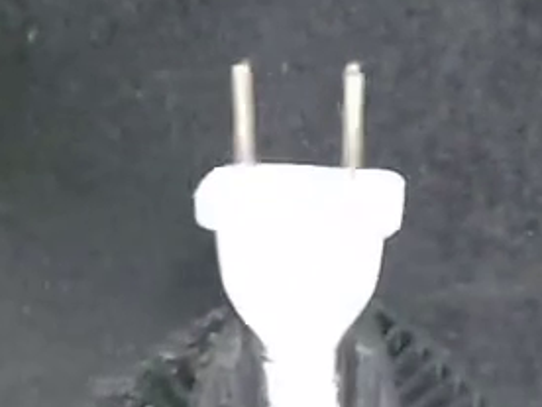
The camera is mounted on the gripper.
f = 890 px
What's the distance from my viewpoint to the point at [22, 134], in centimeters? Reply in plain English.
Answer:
The point at [22, 134] sits 13.9 cm from the camera.
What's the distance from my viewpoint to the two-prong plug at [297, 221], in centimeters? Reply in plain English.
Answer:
The two-prong plug at [297, 221] sits 11.0 cm from the camera.
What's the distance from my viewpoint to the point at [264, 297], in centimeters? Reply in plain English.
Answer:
The point at [264, 297] sits 11.4 cm from the camera.
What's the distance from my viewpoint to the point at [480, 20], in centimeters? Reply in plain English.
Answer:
The point at [480, 20] sits 13.4 cm from the camera.
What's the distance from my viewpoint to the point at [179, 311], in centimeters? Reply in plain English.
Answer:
The point at [179, 311] sits 14.5 cm from the camera.
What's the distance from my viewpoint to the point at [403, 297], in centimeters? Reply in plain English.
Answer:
The point at [403, 297] sits 14.4 cm from the camera.
